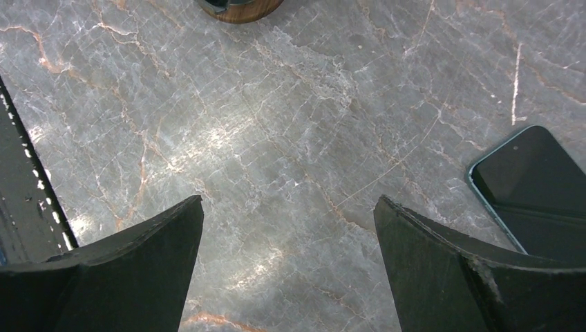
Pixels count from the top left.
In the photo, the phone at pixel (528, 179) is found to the right of the gripper.
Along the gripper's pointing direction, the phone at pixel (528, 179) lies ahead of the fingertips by 0.052 m.
